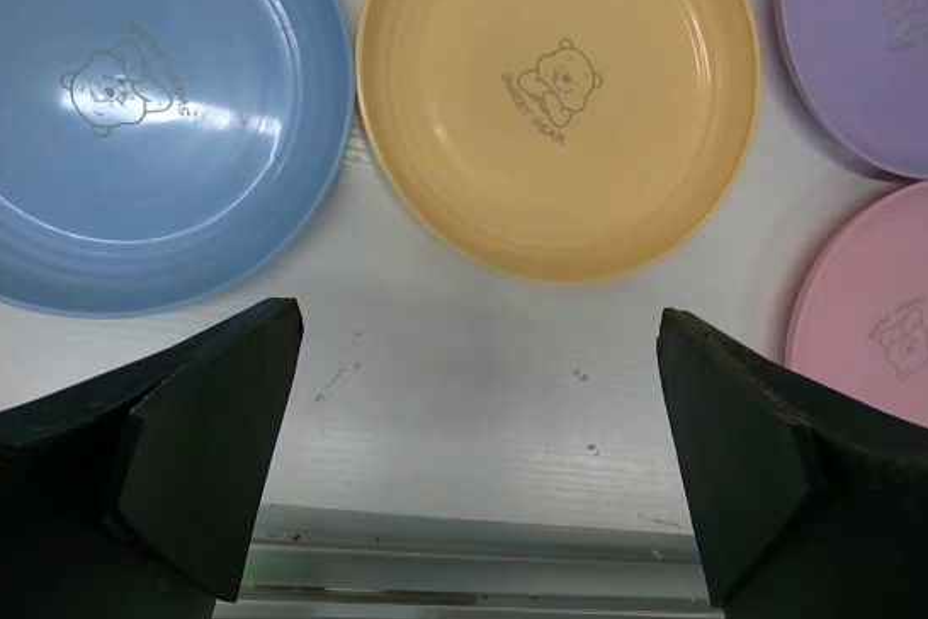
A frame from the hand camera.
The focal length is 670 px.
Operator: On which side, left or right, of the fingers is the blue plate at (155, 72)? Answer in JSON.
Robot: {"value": "left"}
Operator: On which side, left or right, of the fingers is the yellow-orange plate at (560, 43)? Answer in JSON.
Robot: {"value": "right"}
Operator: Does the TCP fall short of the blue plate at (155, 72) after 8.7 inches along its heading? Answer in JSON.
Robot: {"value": false}
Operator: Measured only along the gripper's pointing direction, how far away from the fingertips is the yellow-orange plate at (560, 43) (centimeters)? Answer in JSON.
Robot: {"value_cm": 20.3}
